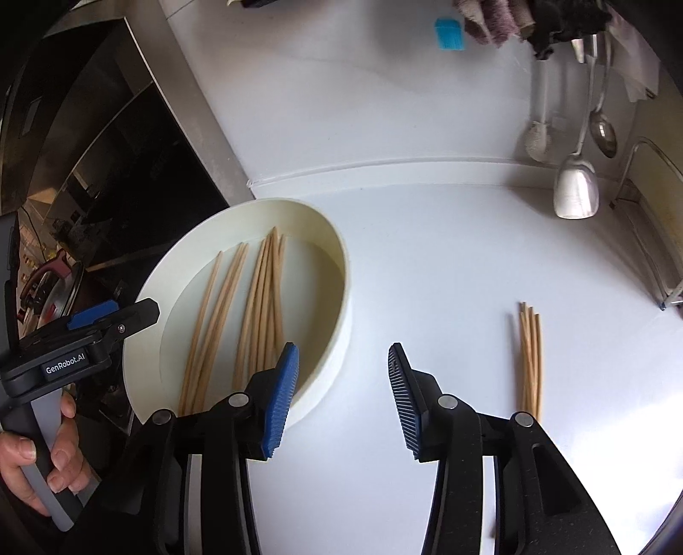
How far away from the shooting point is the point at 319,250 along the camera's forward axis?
0.300 m

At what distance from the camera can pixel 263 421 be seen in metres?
0.071

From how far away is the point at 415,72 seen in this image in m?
0.235

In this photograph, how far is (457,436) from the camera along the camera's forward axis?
0.195 feet

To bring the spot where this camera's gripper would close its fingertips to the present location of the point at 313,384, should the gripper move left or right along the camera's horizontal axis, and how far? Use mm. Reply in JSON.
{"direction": "left", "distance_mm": 21}

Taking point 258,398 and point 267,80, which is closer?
point 258,398

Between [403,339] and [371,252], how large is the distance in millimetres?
119

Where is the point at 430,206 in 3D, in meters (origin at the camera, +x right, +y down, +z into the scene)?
(0.122, -0.117, 0.338)

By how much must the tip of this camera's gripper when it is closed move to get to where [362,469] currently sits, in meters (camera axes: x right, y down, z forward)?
(0.015, 0.115, 0.058)

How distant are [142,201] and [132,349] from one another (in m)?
0.285

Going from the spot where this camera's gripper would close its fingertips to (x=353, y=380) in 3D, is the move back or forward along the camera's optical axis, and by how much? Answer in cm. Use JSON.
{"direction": "forward", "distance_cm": 10.7}

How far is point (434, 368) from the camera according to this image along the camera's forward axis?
22.3cm

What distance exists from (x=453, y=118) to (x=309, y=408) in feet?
1.274

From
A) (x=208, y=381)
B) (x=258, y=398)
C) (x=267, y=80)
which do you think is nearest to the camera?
(x=258, y=398)

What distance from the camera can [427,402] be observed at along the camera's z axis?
0.077 m

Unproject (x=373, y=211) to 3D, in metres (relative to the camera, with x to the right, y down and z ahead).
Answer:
(0.043, -0.112, 0.357)

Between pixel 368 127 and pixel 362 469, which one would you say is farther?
pixel 368 127

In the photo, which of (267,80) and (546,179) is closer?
(267,80)

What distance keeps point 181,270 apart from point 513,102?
52.1cm

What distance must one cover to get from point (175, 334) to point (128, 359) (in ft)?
0.251

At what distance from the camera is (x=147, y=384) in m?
0.228

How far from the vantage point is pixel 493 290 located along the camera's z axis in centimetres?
24.9

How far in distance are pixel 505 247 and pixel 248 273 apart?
32.0 centimetres

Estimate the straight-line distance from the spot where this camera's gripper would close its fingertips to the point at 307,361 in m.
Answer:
0.109

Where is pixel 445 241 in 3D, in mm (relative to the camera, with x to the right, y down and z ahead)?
(124, -60, 300)

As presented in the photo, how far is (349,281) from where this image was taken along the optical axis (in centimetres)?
19.8

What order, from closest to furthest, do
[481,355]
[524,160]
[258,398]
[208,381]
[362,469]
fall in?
[258,398] → [362,469] → [481,355] → [208,381] → [524,160]
